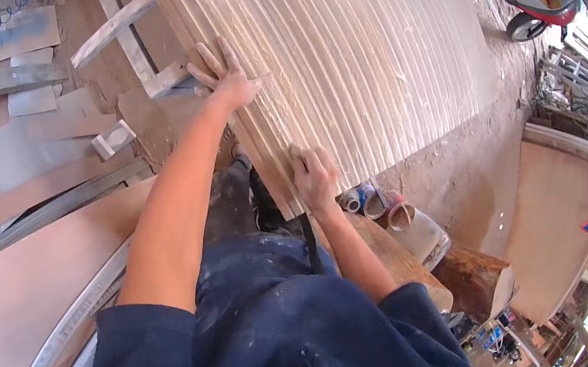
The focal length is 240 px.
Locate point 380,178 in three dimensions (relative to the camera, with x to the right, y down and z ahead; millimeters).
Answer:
(519, -28, 1398)

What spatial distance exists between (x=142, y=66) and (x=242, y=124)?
27.0cm

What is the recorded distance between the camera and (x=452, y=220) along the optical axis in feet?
5.250

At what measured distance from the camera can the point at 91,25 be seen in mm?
697

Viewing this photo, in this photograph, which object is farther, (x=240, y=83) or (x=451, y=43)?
(x=451, y=43)

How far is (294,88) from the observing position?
43.6 centimetres

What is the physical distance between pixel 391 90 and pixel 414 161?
1.080 m

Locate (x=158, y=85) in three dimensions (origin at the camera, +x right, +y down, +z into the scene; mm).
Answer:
(-287, -214, 433)

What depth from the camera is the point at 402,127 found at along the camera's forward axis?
0.498 m

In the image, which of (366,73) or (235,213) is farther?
(235,213)

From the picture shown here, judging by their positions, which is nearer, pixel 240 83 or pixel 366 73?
pixel 240 83

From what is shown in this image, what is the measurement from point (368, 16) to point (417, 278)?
2.780ft

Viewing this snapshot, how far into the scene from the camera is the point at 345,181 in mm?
526

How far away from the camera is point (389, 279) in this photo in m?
0.370

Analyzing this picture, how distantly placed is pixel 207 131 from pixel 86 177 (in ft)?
3.468

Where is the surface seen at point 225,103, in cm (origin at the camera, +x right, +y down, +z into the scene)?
(-9.5, -11.3, 31.9)

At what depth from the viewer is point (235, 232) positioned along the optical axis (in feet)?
1.772

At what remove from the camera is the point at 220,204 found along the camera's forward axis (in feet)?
1.995

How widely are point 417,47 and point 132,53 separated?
2.082 feet

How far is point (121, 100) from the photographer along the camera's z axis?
0.991 metres

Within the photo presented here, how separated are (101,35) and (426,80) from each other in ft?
2.457
